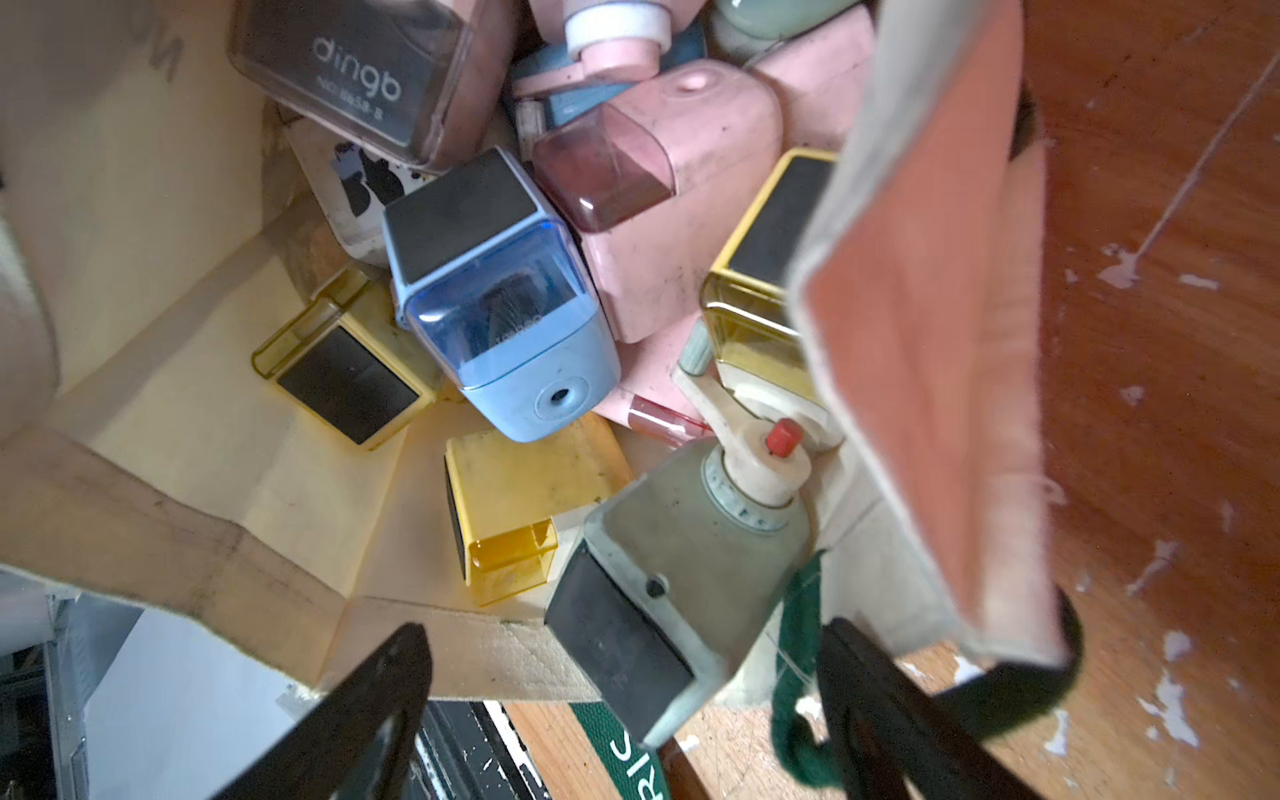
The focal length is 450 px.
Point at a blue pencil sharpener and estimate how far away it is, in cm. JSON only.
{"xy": [495, 293], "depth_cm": 12.9}
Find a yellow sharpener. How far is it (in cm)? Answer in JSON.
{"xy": [344, 362], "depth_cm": 17.8}
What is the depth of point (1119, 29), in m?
0.179
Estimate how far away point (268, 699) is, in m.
0.362
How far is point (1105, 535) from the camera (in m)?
0.161
